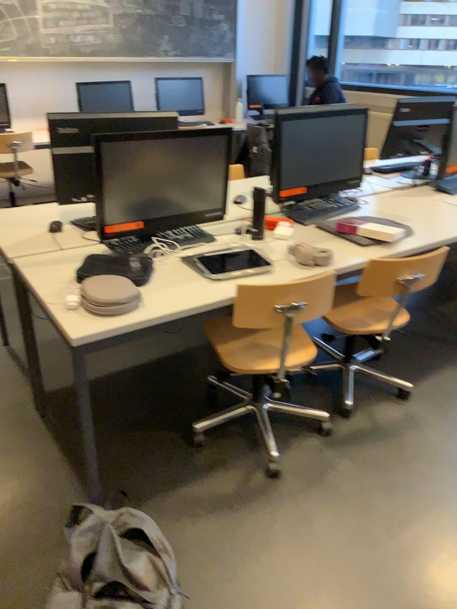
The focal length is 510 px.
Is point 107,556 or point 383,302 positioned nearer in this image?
point 107,556

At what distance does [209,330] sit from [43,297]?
715mm

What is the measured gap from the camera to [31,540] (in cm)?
164

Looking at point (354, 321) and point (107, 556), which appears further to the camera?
point (354, 321)

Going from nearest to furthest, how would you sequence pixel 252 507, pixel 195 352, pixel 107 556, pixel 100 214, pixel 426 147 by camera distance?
pixel 107 556 → pixel 252 507 → pixel 100 214 → pixel 195 352 → pixel 426 147

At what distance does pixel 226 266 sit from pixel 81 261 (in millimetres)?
535

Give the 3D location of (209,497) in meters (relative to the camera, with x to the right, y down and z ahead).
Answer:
(-0.07, 0.72, 1.82)

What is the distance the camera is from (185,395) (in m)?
2.35

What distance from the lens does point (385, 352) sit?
2.76 m

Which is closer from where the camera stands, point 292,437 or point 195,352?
point 292,437

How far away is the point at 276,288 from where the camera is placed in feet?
5.46

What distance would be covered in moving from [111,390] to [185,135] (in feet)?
3.95

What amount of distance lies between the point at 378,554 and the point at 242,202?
1.61 metres

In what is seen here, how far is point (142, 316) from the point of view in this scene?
5.05ft

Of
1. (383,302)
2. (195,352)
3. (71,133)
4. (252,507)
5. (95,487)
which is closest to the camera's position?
(95,487)

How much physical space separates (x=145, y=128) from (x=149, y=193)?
0.32 meters

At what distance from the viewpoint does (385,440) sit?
2.12m

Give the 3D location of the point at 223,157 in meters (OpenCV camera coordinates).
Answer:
(-0.02, -0.60, 2.13)

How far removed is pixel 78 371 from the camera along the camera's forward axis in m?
1.61

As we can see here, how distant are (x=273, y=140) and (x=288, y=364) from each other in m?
1.03

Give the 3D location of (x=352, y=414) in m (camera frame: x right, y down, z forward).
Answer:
(0.56, 0.52, 2.27)

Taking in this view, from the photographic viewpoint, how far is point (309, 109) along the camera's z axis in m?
2.39

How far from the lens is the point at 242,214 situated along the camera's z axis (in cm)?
244
